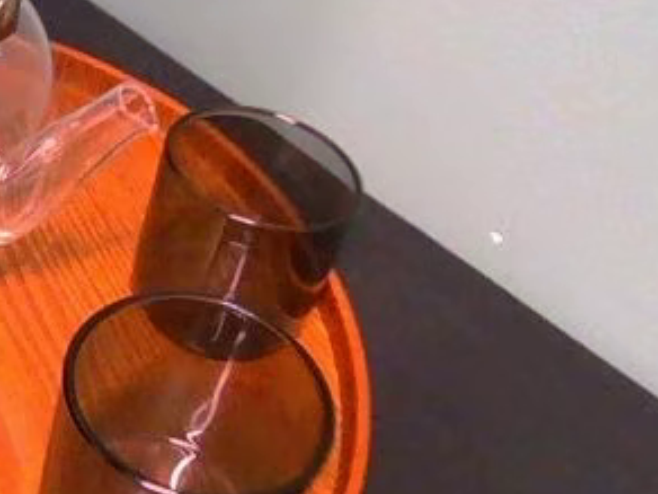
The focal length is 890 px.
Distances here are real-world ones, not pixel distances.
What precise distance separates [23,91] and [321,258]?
0.343 feet

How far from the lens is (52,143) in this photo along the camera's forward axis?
9.84 inches

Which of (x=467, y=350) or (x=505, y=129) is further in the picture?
(x=505, y=129)

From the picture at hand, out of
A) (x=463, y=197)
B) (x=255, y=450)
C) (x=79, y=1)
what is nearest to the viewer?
(x=255, y=450)

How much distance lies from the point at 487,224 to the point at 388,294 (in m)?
0.065

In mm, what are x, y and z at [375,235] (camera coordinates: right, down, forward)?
(20, -4, 401)

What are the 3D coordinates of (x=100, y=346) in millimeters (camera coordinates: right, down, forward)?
(-56, 24, 212)

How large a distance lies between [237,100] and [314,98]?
48 millimetres

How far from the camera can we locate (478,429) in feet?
1.063

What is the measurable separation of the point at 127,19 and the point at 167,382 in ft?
0.984

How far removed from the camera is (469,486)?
0.987 ft

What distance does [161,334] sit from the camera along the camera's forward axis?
0.760ft

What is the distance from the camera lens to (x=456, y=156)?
0.405 metres

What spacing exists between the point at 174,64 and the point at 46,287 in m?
0.205

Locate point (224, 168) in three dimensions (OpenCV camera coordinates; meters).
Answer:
(-0.037, -0.027, 0.314)

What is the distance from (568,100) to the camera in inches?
14.53

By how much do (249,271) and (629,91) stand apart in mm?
169

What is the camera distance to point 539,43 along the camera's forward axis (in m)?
0.370

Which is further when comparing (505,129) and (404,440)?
(505,129)

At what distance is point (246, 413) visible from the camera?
0.245m

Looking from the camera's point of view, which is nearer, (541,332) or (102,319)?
(102,319)

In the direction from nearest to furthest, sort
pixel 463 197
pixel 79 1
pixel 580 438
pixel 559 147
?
pixel 580 438 → pixel 559 147 → pixel 463 197 → pixel 79 1

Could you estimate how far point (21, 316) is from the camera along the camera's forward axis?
28.3cm
